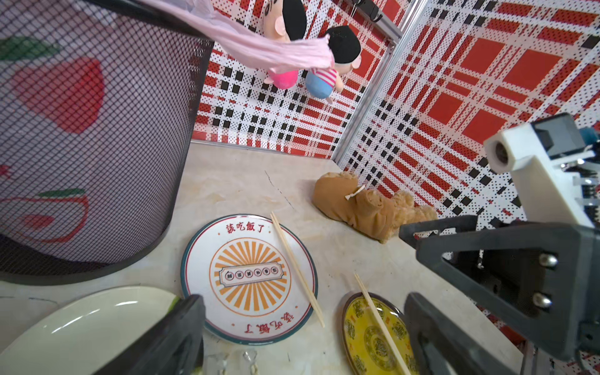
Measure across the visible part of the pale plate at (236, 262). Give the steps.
True size ≈ 18.4 cm
Opposite edges: (210, 222), (268, 343)
Size in pixels = √((268 − 210)² + (343 − 222)²) = 134 px
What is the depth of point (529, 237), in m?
0.12
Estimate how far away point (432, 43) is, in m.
0.66
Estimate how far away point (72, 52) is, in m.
0.13
